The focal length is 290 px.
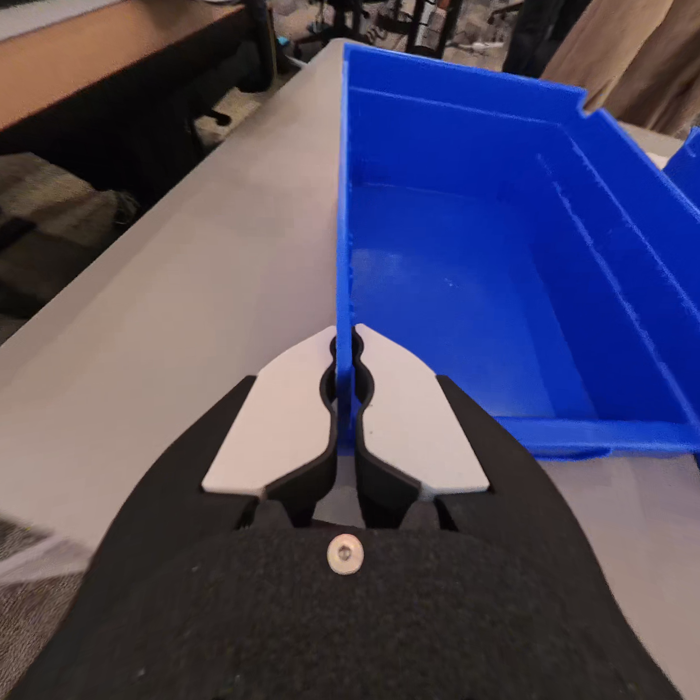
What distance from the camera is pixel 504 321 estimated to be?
0.816ft

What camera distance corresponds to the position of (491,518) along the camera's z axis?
0.189ft

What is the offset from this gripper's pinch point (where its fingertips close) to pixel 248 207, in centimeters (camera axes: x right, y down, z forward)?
(-9.3, -12.3, 13.0)

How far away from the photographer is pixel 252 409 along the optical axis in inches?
3.24

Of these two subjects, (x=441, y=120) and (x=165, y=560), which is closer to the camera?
(x=165, y=560)

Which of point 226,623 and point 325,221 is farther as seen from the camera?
point 325,221

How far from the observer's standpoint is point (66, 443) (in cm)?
16.1

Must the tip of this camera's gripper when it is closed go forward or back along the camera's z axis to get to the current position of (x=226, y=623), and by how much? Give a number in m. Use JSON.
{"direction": "back", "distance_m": 0.102}

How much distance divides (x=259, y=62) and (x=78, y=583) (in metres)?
1.532

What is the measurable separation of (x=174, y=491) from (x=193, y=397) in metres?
0.135

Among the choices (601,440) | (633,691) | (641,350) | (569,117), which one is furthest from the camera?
(569,117)

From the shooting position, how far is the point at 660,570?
17.0 centimetres

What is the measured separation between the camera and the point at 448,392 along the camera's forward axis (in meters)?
0.089

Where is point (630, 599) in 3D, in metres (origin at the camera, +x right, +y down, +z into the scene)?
(0.154, 0.137, 0.161)

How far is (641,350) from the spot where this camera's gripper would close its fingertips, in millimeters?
192

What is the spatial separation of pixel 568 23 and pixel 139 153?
67.92 inches

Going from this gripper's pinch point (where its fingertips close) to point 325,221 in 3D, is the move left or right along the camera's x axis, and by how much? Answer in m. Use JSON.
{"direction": "left", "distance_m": 0.023}

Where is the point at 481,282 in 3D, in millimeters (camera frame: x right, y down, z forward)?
(120, -62, 267)

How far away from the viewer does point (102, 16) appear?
8.01 inches

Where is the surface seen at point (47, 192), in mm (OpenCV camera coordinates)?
(-1299, -676, 1260)

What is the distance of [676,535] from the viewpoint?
0.181m

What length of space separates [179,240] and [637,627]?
0.387m

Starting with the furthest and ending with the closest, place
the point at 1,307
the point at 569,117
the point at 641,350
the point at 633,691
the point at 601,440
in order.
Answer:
the point at 1,307 → the point at 569,117 → the point at 641,350 → the point at 601,440 → the point at 633,691

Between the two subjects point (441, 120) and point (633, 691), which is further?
point (441, 120)

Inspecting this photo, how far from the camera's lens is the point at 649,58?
0.979m

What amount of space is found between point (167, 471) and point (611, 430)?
19.7cm

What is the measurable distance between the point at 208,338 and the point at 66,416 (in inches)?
3.40
